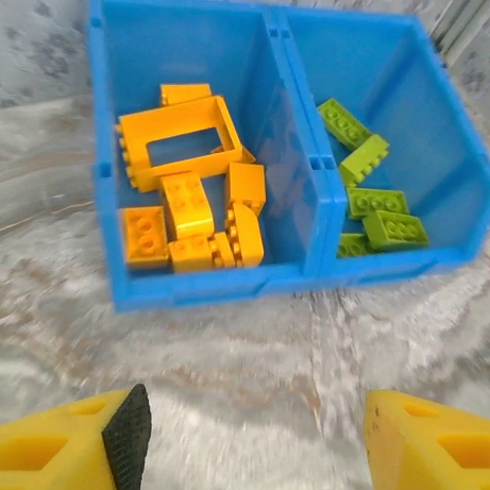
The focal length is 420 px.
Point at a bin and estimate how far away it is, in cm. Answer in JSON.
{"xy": [221, 287], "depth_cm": 30.7}
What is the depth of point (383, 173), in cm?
45.1
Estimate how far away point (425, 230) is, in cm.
40.3
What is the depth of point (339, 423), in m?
0.334
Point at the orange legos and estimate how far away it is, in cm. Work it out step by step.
Position in the image: (189, 202)
Edges: (182, 173), (193, 236)
Size in the image = √((193 − 182)² + (236 − 173)²) = 64 px
Actual size ≈ 5.5 cm
Distance = focal length × actual size / size in the image = 420 × 5.5 / 64 = 36.1 cm
